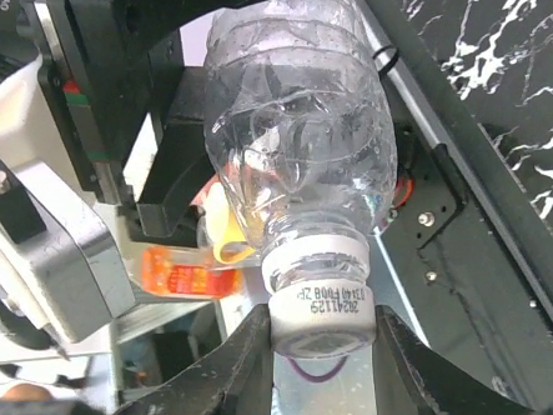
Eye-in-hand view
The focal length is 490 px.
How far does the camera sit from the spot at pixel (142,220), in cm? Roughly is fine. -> That's 20 cm.
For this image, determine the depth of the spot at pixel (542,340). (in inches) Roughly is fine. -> Maybe 14 in.
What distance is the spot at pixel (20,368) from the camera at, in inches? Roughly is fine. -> Estimated at 107 in.
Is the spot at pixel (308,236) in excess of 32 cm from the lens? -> No.
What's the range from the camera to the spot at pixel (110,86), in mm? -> It's 166 mm away.
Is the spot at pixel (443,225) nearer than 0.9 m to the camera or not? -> Yes.
